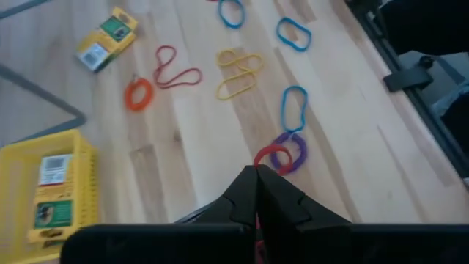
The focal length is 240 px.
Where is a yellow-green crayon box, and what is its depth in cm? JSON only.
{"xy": [106, 41], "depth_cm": 41.5}
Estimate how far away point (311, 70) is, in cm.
36.1
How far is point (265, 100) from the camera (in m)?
0.35
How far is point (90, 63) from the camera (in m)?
0.41
